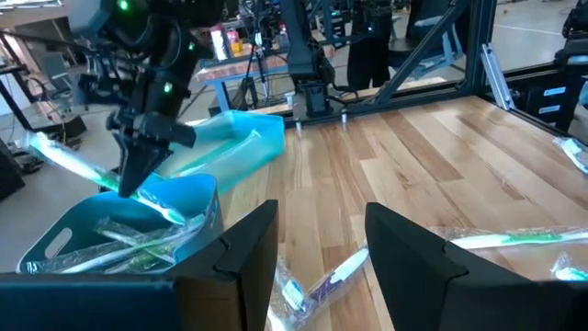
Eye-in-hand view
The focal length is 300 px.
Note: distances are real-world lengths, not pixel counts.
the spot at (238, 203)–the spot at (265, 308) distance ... 40 centimeters
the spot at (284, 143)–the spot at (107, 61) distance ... 38 centimeters
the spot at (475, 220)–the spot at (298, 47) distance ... 46 centimeters
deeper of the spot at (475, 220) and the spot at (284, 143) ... The spot at (284, 143)
